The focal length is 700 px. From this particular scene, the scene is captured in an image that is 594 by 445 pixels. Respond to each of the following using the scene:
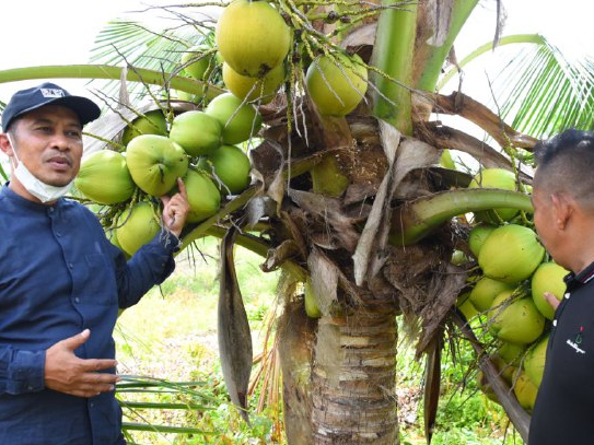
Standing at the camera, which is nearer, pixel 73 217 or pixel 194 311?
pixel 73 217

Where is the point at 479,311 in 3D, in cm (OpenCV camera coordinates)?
(56, 27, 211)

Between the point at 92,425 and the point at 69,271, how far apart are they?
0.39 m

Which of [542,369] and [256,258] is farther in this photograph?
[256,258]

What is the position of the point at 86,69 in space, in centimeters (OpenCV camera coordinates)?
(-63, -46, 218)

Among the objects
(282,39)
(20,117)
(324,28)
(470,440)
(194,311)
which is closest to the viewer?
(282,39)

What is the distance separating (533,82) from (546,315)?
181 cm

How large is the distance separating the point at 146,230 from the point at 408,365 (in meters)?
4.19

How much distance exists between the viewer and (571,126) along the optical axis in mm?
2946

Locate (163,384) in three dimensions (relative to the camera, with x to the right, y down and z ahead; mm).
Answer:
(-371, 452, 1987)

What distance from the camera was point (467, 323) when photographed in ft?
6.96

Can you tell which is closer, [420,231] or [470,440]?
[420,231]

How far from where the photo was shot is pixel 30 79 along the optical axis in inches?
84.7

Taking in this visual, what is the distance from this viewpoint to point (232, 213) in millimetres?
2224

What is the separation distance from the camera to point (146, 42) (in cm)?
381

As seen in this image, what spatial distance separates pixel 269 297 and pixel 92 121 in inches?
267

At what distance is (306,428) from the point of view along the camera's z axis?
2.57 metres

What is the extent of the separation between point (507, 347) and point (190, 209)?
0.99 metres

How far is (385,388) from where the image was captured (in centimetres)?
242

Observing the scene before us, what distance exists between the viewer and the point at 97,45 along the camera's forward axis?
12.7ft

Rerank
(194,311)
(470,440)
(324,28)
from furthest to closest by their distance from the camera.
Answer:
(194,311) > (470,440) > (324,28)

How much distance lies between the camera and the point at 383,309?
7.61ft

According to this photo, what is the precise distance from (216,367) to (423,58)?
153 inches
